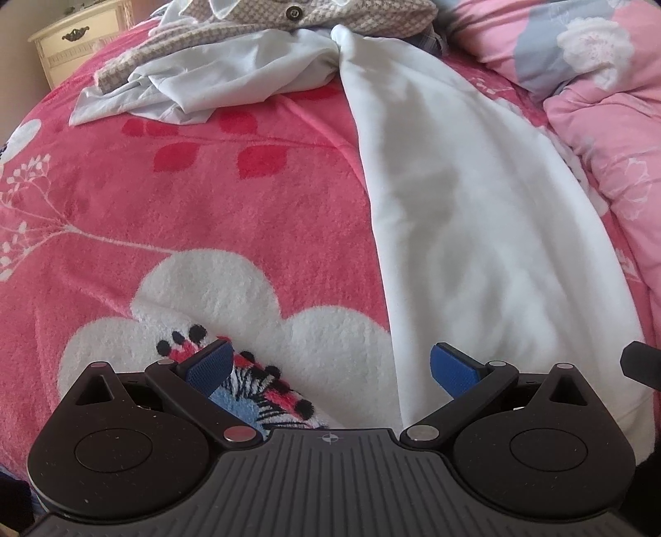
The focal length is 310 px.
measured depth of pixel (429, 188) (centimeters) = 23.8
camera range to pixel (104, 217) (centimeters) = 20.4
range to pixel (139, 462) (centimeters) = 4.4
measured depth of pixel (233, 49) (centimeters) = 28.4
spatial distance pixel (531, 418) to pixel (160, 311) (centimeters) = 20.1
